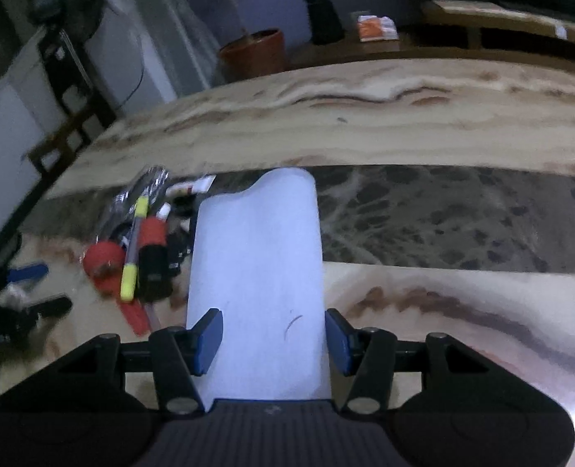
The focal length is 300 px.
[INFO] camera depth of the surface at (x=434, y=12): 64.5cm
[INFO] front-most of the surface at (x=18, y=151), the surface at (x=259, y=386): The surface at (x=259, y=386)
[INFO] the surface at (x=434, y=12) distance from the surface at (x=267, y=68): 58.8cm
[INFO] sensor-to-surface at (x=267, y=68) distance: 96.0cm
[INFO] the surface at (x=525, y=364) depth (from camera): 11.5cm
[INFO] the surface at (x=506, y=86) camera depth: 28.7cm
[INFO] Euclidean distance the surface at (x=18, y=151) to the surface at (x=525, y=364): 273.4cm
